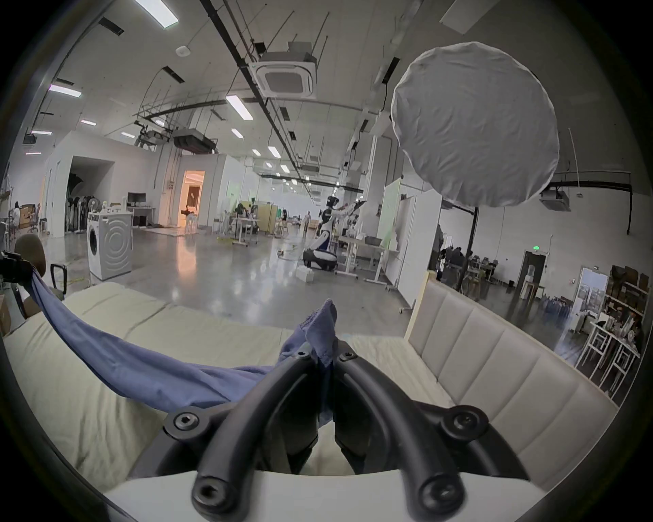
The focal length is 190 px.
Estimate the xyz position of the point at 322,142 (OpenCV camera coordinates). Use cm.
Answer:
(-15.9, -466.8, 665.7)

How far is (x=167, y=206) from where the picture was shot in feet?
17.561

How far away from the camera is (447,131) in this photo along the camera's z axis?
61.8 centimetres

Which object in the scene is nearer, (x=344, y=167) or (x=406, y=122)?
(x=406, y=122)

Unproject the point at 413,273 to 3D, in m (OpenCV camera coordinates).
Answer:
(1.289, 0.177, 2.683)

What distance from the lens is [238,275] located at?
2.841m

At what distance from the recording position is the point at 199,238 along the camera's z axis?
15.914 feet

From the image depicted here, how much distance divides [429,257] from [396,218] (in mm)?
1797

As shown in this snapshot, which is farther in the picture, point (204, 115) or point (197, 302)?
point (204, 115)

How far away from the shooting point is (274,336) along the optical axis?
792mm

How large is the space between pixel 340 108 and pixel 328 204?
3.847 m

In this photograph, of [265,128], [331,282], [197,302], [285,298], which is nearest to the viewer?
[197,302]

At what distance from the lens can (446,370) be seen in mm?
570

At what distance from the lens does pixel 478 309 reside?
52.1cm

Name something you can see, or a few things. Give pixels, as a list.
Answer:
- shirt [317,324]
- padded headboard [494,353]

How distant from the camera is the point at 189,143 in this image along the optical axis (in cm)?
456.8

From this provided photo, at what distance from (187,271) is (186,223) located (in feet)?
12.845

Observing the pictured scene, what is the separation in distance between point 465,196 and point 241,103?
14.798 feet
